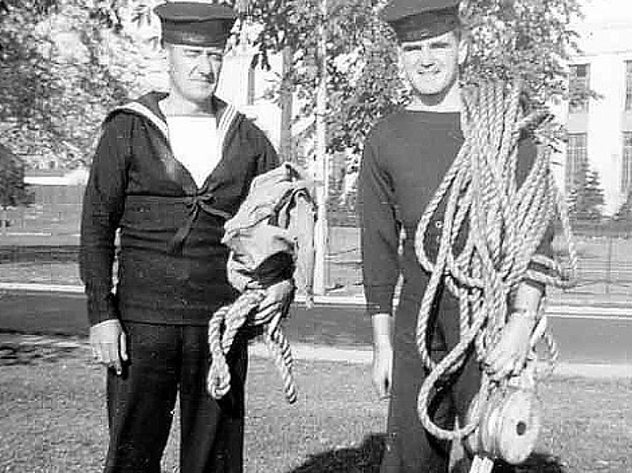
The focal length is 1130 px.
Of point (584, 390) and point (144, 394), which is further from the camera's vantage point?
point (584, 390)

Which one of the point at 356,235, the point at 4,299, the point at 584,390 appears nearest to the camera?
the point at 584,390

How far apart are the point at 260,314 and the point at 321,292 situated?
13318mm

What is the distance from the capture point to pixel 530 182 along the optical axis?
3.45 metres

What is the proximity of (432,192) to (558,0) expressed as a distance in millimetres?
8311

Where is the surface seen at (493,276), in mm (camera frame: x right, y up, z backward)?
(536, -122, -3390)

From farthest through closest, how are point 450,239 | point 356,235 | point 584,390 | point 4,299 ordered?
point 356,235
point 4,299
point 584,390
point 450,239

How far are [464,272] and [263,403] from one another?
456 cm

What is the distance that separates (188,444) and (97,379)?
212 inches

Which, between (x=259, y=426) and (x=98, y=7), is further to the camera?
(x=98, y=7)

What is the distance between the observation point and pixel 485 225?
339 cm

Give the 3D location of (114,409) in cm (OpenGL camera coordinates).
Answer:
(-63, -54, -354)

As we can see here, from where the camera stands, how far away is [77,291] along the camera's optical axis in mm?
17669

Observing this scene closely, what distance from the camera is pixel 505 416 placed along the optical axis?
10.7 feet

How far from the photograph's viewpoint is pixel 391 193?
3606 millimetres

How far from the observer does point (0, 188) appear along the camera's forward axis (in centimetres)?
2005

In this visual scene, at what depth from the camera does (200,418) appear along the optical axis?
357 centimetres

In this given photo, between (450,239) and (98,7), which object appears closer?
(450,239)

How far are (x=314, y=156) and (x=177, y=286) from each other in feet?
31.7

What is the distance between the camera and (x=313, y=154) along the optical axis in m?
13.2

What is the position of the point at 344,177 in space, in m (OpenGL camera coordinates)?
(0.38, 0.78, -14.92)

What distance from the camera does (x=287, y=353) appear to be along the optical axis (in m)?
3.84

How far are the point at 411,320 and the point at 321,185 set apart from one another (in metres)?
8.01
